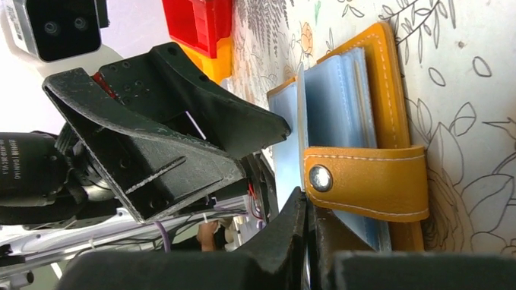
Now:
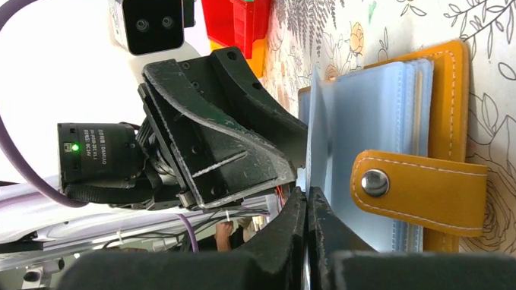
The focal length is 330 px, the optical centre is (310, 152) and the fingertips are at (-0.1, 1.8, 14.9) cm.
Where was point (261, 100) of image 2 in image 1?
[214, 91]
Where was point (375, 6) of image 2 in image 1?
[319, 6]
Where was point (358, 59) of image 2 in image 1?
[309, 60]
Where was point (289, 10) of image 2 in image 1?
[248, 8]
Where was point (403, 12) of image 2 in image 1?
[344, 13]
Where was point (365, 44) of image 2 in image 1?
[314, 45]
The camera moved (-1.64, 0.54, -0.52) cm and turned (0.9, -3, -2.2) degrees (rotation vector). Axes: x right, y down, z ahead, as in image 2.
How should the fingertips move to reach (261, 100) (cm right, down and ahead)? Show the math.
Match in image 1: (214, 91)
Lens distortion: small
Without the rotation = (214, 91) rotated by (-0.9, 3, 2.2) degrees = (235, 94)
Shift in x = 235 - 261 = -26 px
Pixels from centre = 235 - 310 = -75 px
Depth = (focal length * move right - pixels from centre * move ahead) / shift = (330 * (-1.64) - (-75) * (-0.52)) / (-26) = (-541.2 - 39) / (-26) = -580.2 / (-26) = 22.3 cm
Right of the camera = (x - centre x) * depth / focal length = (261 - 310) * 22.3 / 330 = -3.3 cm
Down from the camera = (y - centre y) * depth / focal length = (100 - 152) * 22.3 / 330 = -3.5 cm
Offset = (right, down, depth) - fingertips = (-3.3, -3.5, 22.3) - (-0.1, 1.8, 14.9) = (-3.2, -5.3, 7.4) cm
Is that point where the fingertips would close? no
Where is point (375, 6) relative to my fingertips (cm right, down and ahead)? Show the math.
Match in image 1: (319, 6)
Lens distortion: small
Without the rotation = (319, 6) rotated by (-0.9, 3, 2.2) degrees = (342, 12)
Shift in x = 342 - 375 = -33 px
Pixels from centre = 342 - 310 = 32 px
Depth = (focal length * move right - pixels from centre * move ahead) / shift = (330 * (-1.64) - 32 * (-0.52)) / (-33) = (-541.2 - (-16.64)) / (-33) = -524.56 / (-33) = 15.9 cm
Right of the camera = (x - centre x) * depth / focal length = (375 - 310) * 15.9 / 330 = 3.1 cm
Down from the camera = (y - centre y) * depth / focal length = (6 - 152) * 15.9 / 330 = -7.0 cm
Offset = (right, down, depth) - fingertips = (3.1, -7.0, 15.9) - (-0.1, 1.8, 14.9) = (3.2, -8.8, 1.0) cm
Is that point where the fingertips would close? no
